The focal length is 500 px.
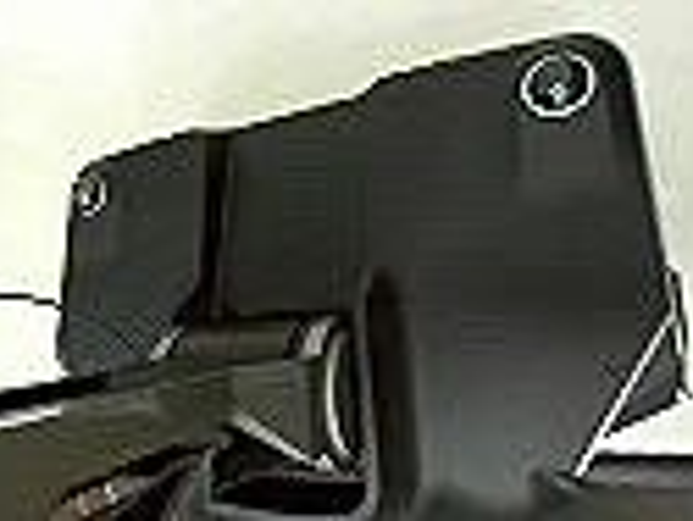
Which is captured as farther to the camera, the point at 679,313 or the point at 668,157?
the point at 668,157

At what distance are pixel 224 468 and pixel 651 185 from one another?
372 millimetres

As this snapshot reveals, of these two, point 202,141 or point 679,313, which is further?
point 202,141

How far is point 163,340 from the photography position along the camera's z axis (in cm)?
44.1

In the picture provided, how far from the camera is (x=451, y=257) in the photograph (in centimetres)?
43.2

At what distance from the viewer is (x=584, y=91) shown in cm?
41.2

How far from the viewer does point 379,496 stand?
40.1cm

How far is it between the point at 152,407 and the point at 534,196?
331 millimetres

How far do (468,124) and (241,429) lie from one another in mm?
314

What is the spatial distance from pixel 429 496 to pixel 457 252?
197mm

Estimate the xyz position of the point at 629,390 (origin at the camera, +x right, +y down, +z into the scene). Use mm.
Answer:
(202, 94, 377)

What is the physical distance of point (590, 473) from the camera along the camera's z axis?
49.9 cm

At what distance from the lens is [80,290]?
1.983 ft

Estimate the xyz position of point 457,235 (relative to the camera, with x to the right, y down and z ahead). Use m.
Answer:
(0.093, -0.022, 0.434)

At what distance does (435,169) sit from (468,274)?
0.098 metres

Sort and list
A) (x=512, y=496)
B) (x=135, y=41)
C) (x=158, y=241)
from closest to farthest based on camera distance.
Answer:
1. (x=512, y=496)
2. (x=158, y=241)
3. (x=135, y=41)

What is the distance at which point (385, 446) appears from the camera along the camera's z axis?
1.349ft

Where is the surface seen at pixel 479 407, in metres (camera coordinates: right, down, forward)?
(0.104, 0.116, 0.403)

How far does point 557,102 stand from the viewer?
41.6 cm

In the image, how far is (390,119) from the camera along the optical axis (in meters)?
0.470

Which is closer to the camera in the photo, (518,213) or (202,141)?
(518,213)

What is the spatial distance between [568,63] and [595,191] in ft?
0.342

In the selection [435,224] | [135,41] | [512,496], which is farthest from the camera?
[135,41]
